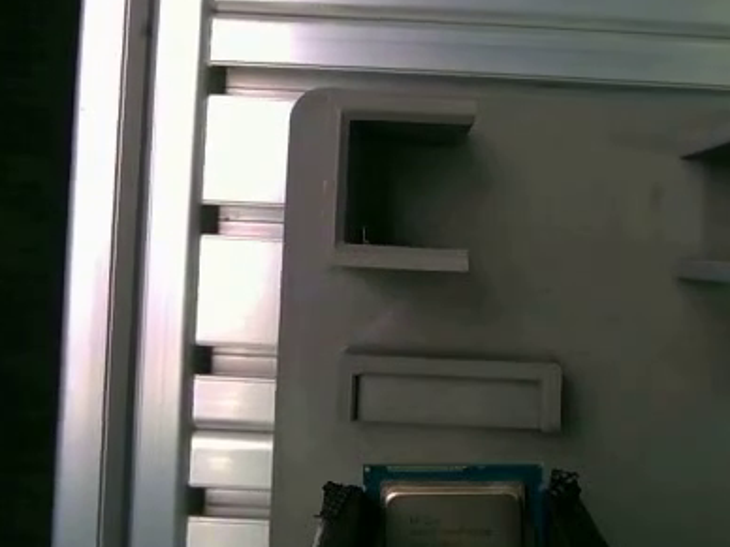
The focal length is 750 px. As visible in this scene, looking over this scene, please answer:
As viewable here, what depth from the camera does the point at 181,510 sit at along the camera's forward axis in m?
0.22

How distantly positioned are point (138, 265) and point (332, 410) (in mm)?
70

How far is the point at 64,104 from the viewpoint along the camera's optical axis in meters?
1.10

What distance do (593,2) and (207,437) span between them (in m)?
0.17

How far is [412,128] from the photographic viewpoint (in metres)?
0.18

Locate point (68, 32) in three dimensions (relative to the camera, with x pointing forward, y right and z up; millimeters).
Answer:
(1093, -435, 354)

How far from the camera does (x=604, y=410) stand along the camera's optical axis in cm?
20.4

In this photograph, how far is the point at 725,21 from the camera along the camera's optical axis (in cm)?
20.5

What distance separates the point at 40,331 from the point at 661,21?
1072 millimetres

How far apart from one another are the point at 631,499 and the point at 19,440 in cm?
109.0

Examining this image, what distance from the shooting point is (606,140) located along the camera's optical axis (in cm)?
20.1

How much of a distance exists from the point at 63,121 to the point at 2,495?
0.55 m

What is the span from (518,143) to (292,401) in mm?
94

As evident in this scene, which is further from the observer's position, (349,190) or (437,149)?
(437,149)

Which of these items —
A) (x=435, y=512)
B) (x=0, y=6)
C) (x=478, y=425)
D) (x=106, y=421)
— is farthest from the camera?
(x=0, y=6)

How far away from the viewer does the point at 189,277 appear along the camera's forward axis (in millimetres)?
216

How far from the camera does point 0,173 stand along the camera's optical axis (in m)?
1.11

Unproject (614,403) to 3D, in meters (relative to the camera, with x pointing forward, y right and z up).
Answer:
(0.204, 0.069, -0.036)

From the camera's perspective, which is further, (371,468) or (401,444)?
(401,444)

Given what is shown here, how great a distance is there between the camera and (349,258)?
16.7cm

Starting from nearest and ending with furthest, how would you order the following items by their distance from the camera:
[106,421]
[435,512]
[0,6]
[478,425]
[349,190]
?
1. [435,512]
2. [349,190]
3. [478,425]
4. [106,421]
5. [0,6]

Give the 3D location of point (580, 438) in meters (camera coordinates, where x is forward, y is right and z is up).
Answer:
(0.205, 0.059, -0.045)

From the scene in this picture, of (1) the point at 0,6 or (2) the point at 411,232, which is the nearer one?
(2) the point at 411,232
